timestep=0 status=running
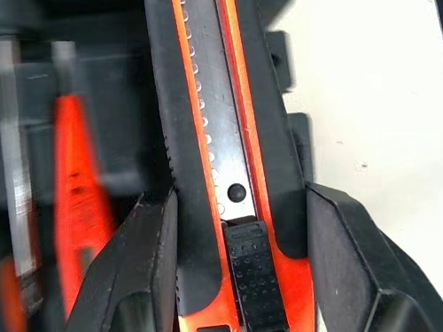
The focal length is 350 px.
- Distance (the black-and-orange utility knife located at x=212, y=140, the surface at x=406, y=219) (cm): 8
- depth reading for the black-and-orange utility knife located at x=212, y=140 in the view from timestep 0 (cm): 10
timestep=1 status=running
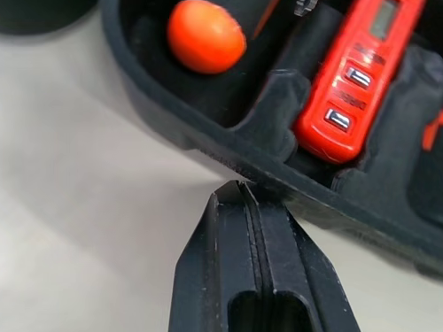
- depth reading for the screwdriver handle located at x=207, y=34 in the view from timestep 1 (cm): 9
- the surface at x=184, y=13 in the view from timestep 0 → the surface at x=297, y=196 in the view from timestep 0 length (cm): 6
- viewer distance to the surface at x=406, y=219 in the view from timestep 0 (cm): 13
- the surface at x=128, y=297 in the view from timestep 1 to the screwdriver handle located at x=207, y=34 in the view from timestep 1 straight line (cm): 7
